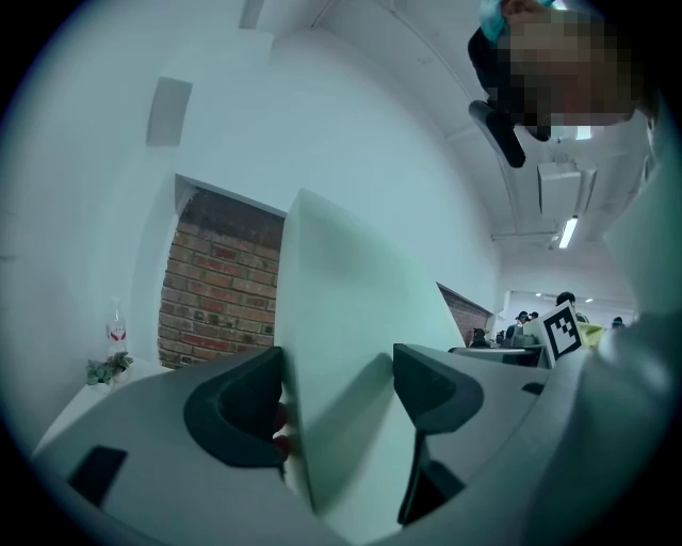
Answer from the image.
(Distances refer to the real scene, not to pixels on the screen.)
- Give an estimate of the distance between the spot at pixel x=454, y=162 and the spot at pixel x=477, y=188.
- 955 mm.
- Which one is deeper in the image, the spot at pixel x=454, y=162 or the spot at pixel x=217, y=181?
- The spot at pixel x=454, y=162.
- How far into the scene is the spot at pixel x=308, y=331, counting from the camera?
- 79 mm.
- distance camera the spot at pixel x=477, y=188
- 1974 mm.
